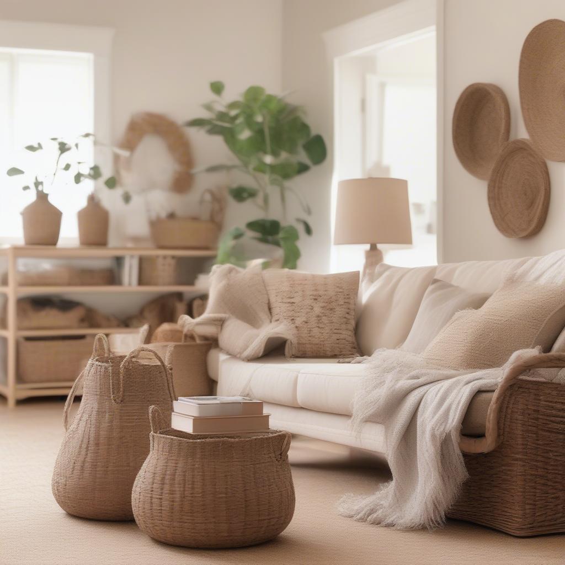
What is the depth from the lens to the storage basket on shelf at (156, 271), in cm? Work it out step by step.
Edge pixels: (139, 272), (177, 272)
True size parallel to the image plane: about 25.1 cm
Size in pixels = 177 - 139 = 38 px
Focal length: about 930 px
Distance from the camera = focal length * true size / size in pixels = 930 * 25.1 / 38 = 614.3 cm
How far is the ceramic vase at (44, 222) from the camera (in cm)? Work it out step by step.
Edge pixels: (41, 191), (41, 245)
True size parallel to the image plane: about 33.6 cm
Size in pixels = 245 - 191 = 54 px
Distance from the camera = focal length * true size / size in pixels = 930 * 33.6 / 54 = 578.7 cm
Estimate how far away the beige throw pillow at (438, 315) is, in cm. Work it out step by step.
Edge pixels: (401, 349), (475, 292)
True size parallel to the image plane: about 35.6 cm
Size in pixels = sqrt((475 - 401)^2 + (349 - 292)^2) = 93 px
Distance from the camera = focal length * true size / size in pixels = 930 * 35.6 / 93 = 356.0 cm
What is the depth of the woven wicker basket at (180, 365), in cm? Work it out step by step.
Edge pixels: (148, 345), (212, 345)
True size parallel to the image plane: about 30.1 cm
Size in pixels = 212 - 148 = 64 px
Distance from the camera = focal length * true size / size in pixels = 930 * 30.1 / 64 = 437.4 cm
